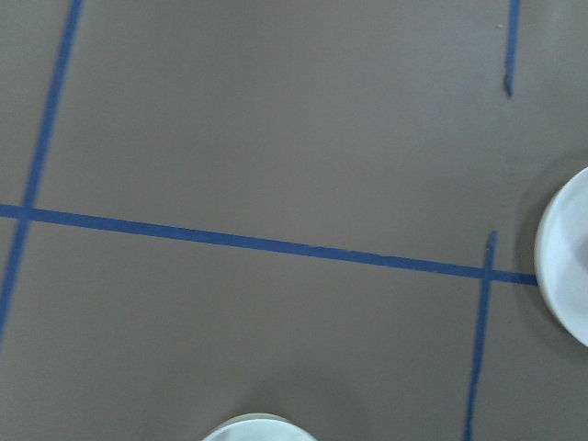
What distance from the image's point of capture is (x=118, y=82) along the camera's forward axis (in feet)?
1.15

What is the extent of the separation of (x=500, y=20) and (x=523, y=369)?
0.33 metres

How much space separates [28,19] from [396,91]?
1.028 ft

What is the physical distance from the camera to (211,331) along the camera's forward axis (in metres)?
0.35

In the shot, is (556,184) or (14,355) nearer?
(14,355)

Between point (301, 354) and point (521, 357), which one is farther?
point (521, 357)

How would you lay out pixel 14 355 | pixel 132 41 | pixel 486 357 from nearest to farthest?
pixel 14 355, pixel 132 41, pixel 486 357

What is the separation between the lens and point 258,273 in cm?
35.5

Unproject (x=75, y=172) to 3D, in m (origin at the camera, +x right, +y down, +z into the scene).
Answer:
(-0.174, -0.040, 0.340)

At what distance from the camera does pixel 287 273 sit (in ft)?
1.18

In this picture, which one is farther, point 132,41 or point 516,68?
point 516,68

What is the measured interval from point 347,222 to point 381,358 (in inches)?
4.72

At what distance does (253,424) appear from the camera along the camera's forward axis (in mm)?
333

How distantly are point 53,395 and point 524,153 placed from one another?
1.485 ft

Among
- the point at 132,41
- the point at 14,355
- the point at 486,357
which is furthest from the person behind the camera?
the point at 486,357

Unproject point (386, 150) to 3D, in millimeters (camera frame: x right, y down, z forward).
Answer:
(82, -64, 380)

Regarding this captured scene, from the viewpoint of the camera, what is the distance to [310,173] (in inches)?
14.50

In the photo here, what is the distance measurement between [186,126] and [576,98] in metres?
0.37

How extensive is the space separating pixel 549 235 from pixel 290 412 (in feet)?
0.92

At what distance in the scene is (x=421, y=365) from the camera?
36.9 cm

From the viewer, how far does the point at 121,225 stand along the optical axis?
0.34 metres

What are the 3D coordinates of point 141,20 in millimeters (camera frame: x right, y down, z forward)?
(-128, -168, 355)

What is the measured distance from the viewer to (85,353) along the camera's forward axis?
33.1cm
